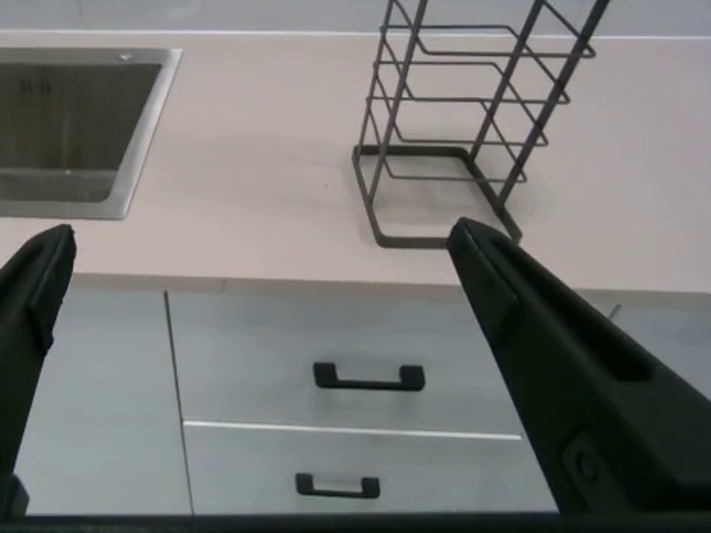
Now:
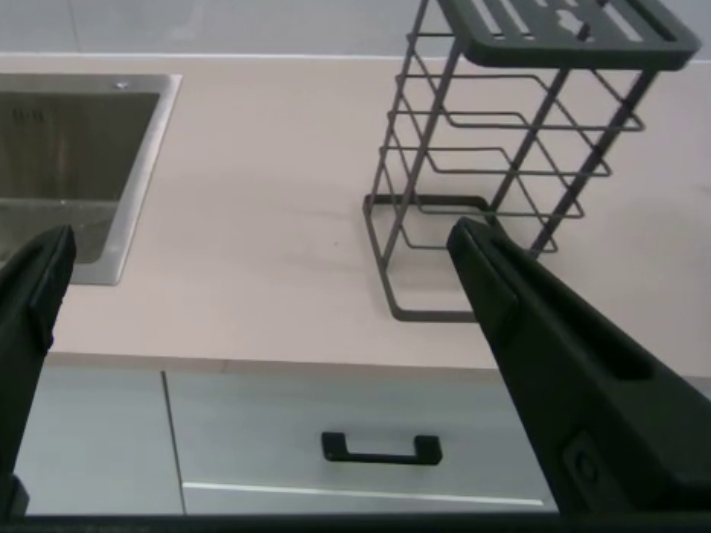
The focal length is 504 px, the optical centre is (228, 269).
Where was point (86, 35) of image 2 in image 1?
[89, 15]
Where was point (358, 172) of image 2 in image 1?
[345, 128]
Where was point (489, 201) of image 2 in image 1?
[469, 150]
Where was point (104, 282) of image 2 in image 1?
[112, 217]
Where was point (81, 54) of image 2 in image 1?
[84, 33]
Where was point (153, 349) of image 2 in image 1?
[158, 270]
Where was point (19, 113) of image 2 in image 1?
[26, 84]
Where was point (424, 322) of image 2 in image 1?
[405, 248]
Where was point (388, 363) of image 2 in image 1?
[373, 280]
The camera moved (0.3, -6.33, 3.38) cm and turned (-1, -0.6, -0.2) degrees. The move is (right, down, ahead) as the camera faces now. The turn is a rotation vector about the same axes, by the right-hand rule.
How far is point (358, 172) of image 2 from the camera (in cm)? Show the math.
Match in image 1: (345, 128)
Lens distortion: small
With the camera's turn undone = (345, 128) rotated by (1, 0.6, 0.2) degrees = (352, 119)
Disparity in y = 119 − 172 = -53 px
Pixels from centre = 119 − 269 = -150 px
Depth = (focal length × move down − pixels from centre × move ahead) ÷ disparity = (504 × (-6.33) − (-150) × 3.38) ÷ (-53) = (-3190.32 − (-507)) ÷ (-53) = -2683.32 ÷ (-53) = 50.6 cm
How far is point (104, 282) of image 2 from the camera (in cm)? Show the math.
Match in image 1: (112, 217)
Lens distortion: small
With the camera's turn undone = (112, 217) rotated by (1, 0.6, 0.2) degrees = (118, 208)
Disparity in y = 208 − 282 = -74 px
Pixels from centre = 208 − 269 = -61 px
Depth = (focal length × move down − pixels from centre × move ahead) ÷ disparity = (504 × (-6.33) − (-61) × 3.38) ÷ (-74) = (-3190.32 − (-206.18)) ÷ (-74) = -2984.14 ÷ (-74) = 40.3 cm
